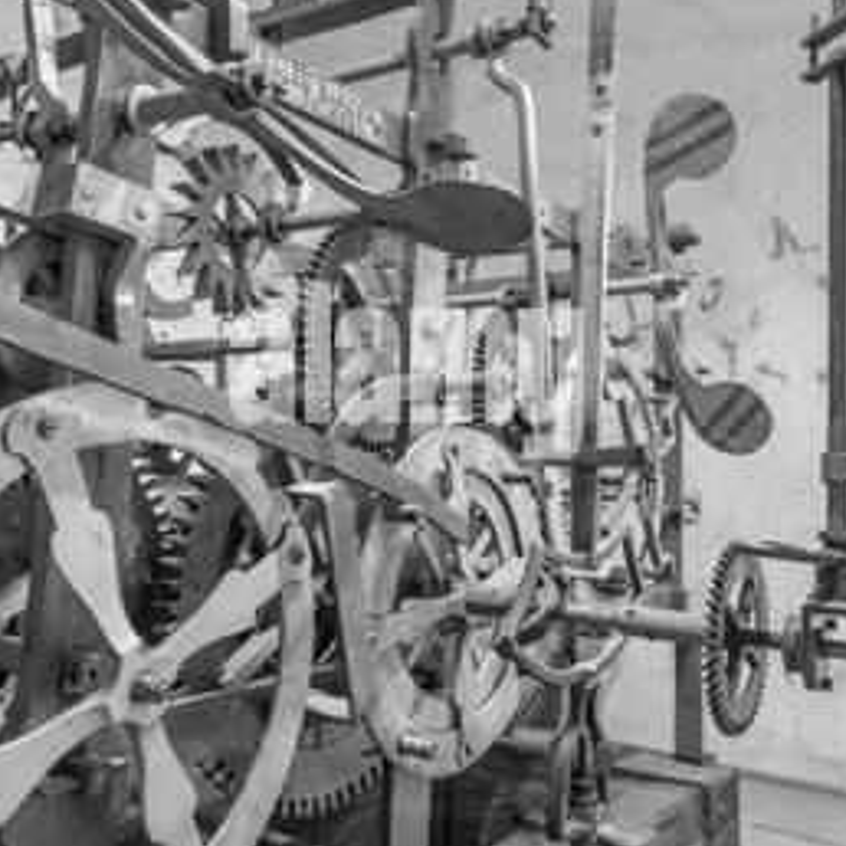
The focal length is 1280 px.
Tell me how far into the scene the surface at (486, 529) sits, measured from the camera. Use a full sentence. The surface at (486, 529) appears at a camera distance of 1.59 m.
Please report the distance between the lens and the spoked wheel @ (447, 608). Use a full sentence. Relative to the camera, the spoked wheel @ (447, 608) sits at a depth of 1.38 m.
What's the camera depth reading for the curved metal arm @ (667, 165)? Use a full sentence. The depth of the curved metal arm @ (667, 165) is 1.79 m.
